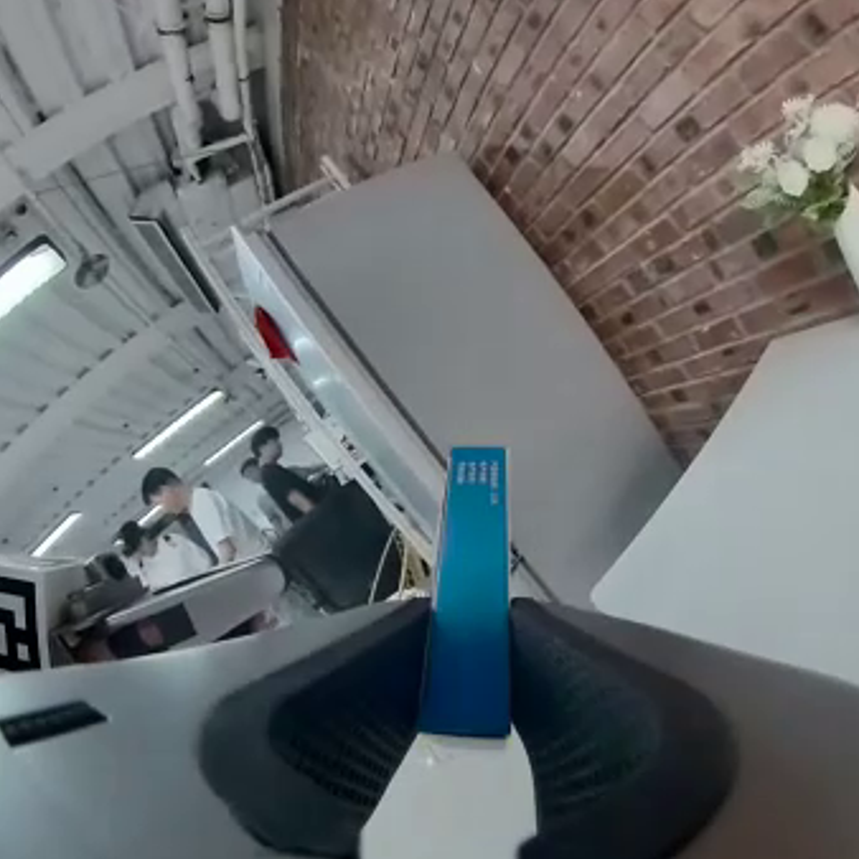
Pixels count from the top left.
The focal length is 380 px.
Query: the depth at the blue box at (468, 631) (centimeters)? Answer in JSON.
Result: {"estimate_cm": 9.9}
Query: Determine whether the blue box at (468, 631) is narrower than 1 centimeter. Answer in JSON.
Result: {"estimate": false}
